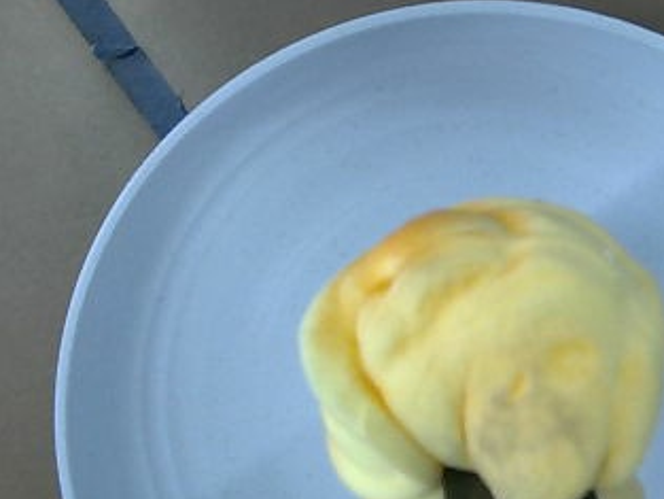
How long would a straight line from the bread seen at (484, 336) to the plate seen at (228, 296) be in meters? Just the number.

0.106

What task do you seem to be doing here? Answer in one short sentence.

I seem to be picking up or placing a yellow, bread-like item at a blue plate.

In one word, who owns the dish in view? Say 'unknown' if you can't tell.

Unknown

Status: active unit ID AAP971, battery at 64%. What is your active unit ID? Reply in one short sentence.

My active unit ID is AAP971.

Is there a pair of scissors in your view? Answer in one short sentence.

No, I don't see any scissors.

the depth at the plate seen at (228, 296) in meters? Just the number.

0.250

